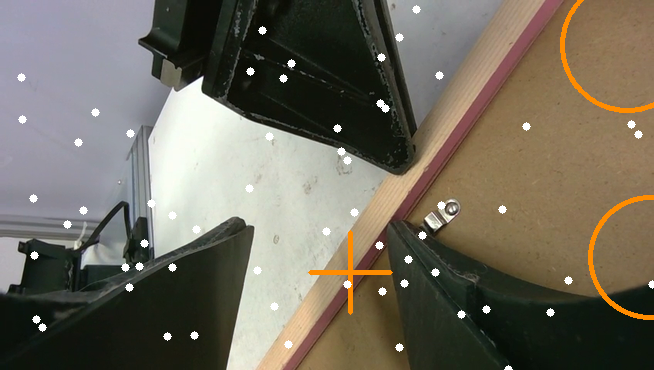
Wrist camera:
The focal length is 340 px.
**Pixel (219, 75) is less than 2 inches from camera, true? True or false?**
false

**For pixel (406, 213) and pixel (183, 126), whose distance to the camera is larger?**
pixel (183, 126)

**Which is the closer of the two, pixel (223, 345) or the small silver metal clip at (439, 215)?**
pixel (223, 345)

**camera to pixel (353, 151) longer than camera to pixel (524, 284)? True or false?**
true

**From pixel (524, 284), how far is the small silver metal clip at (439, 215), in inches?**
approximately 2.6 inches

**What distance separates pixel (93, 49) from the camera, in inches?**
approximately 18.6 inches

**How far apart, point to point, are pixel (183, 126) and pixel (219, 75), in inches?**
approximately 14.5 inches

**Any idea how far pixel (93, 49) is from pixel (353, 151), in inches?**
approximately 20.1 inches

